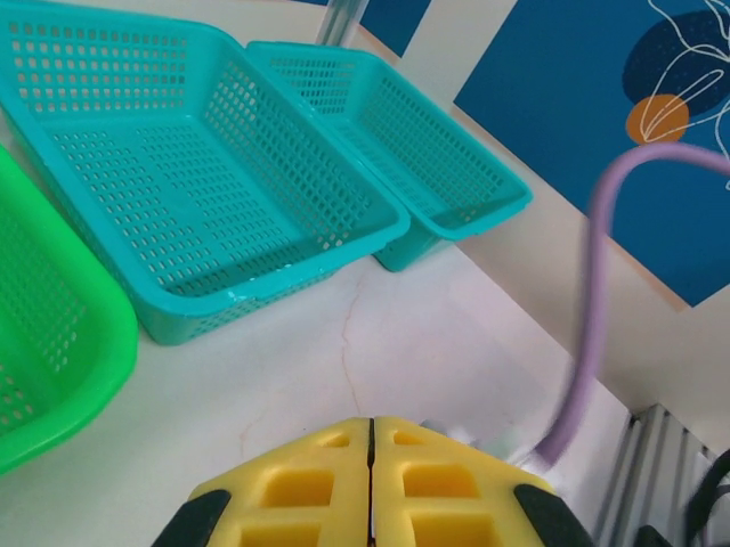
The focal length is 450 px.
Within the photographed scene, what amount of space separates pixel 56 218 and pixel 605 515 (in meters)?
0.530

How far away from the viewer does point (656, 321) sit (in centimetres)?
57.6

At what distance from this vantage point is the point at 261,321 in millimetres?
402

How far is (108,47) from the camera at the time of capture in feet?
1.445

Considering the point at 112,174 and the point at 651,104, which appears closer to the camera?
the point at 112,174

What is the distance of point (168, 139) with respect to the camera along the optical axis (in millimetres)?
502

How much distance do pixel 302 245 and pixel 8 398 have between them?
281mm

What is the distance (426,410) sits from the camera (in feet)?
1.377

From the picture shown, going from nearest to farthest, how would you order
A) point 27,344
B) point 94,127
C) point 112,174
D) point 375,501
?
1. point 375,501
2. point 27,344
3. point 112,174
4. point 94,127

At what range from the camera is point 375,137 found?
2.362 ft

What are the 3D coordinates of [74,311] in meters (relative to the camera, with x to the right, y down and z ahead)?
(-0.167, 0.022, 0.256)

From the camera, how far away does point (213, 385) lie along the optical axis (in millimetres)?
344

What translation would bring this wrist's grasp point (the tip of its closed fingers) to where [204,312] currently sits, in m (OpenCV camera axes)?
(-0.095, -0.012, 0.167)

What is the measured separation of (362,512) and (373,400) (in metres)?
0.352

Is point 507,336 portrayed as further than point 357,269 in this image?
Yes

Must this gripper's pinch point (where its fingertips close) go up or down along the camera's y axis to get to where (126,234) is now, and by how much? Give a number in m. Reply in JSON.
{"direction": "up", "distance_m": 0.069}

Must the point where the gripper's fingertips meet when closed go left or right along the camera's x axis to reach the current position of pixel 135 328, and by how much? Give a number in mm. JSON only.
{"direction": "left", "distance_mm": 127}

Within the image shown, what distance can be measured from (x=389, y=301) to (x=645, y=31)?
414 millimetres

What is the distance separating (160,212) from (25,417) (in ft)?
0.702

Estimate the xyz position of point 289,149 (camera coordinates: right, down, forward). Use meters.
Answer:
(-0.083, -0.133, 0.486)

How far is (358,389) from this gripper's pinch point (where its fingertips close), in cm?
31.6

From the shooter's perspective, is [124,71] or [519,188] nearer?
[124,71]

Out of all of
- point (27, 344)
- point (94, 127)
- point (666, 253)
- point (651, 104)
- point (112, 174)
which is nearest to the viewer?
point (27, 344)

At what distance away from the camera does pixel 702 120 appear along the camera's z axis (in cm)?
48.8

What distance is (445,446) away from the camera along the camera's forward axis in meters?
0.076

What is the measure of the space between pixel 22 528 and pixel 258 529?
0.274 m

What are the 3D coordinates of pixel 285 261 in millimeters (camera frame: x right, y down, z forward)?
(-82, -12, 459)
